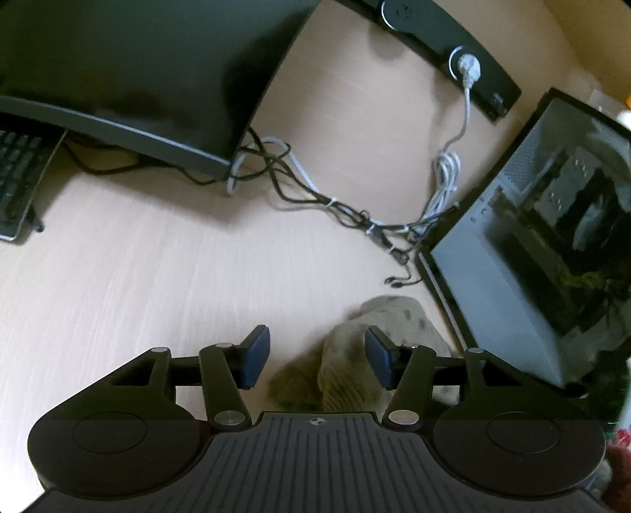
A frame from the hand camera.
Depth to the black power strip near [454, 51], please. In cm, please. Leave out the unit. 30.3
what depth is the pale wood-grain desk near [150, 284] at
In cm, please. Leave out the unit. 21.0
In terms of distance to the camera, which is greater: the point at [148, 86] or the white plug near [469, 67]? white plug near [469, 67]
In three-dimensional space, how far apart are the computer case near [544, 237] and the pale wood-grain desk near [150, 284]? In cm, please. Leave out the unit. 47.0
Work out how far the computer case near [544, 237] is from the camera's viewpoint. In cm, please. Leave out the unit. 31.5
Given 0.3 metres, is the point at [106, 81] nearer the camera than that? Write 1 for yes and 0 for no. 1
